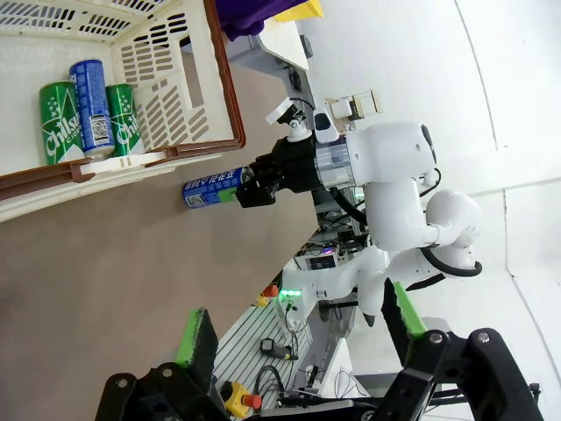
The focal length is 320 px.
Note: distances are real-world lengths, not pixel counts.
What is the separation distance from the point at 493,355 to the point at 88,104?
1.491ft

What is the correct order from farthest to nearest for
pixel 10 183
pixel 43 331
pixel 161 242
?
pixel 161 242
pixel 43 331
pixel 10 183

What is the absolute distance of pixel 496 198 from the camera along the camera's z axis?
12.060ft

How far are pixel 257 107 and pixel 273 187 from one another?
0.490m

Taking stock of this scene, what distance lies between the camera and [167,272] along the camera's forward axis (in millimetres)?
506

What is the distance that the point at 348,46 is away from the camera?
3.887m

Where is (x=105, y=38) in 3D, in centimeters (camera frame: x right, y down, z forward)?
(-27.9, -28.4, 39.7)

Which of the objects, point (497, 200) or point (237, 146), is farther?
point (497, 200)

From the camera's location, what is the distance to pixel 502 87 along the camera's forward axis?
3.182 metres

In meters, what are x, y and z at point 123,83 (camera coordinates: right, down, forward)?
(-0.227, -0.192, 0.394)

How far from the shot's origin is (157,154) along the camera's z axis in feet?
0.857

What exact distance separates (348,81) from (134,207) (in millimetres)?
4215

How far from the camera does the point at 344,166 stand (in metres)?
0.459

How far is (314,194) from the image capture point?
9.822ft

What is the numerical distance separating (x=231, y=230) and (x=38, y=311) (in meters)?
0.455

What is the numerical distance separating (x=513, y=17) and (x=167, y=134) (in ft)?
15.394

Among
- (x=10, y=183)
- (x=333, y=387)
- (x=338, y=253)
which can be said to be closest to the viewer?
(x=10, y=183)

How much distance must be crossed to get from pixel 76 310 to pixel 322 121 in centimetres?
44.7

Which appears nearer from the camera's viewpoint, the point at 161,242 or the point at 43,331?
the point at 43,331

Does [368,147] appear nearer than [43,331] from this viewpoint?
No

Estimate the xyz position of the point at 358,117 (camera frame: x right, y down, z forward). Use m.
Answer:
(0.720, -0.921, 2.801)

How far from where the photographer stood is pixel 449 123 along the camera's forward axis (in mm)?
3673

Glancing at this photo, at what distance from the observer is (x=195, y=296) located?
0.557 metres
